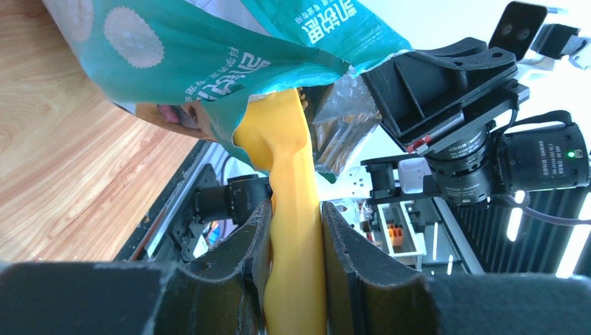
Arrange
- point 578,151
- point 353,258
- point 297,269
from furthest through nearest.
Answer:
point 578,151 → point 297,269 → point 353,258

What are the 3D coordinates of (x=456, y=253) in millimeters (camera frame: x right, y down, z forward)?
(2069, 1105, 3971)

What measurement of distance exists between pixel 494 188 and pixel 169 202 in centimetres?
44.0

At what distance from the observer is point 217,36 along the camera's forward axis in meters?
0.168

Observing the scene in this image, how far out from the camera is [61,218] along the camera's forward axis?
292 mm

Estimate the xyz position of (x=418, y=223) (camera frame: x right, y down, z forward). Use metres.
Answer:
(1.683, 0.763, 4.302)

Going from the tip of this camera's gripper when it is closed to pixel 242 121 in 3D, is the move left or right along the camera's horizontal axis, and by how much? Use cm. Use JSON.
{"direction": "left", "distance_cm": 3.0}

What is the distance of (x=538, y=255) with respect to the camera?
9.674 ft

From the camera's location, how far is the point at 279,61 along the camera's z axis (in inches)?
6.58

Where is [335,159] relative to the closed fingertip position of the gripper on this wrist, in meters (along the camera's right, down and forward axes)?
(0.029, -0.026, 0.093)

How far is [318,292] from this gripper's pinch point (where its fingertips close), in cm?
5.1

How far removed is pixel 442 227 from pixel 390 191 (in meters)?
4.063

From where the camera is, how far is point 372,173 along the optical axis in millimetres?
577

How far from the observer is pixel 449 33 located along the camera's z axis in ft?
2.152

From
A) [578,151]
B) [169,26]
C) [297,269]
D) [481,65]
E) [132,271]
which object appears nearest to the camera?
[132,271]

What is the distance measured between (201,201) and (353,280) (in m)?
0.509

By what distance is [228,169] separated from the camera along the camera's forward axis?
0.713 meters

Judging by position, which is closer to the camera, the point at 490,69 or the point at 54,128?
the point at 490,69

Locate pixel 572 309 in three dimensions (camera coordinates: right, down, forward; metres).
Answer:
(0.029, 0.015, 0.032)

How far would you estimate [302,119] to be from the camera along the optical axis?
158mm

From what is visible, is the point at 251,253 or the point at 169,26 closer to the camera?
the point at 251,253

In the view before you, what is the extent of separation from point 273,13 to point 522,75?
212mm

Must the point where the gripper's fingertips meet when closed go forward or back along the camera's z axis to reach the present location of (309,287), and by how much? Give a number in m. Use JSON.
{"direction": "back", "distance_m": 0.044}

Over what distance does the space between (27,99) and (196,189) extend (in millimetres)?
295

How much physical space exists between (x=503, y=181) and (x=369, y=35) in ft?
0.623

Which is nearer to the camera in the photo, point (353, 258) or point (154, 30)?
point (353, 258)

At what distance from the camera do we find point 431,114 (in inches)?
8.94
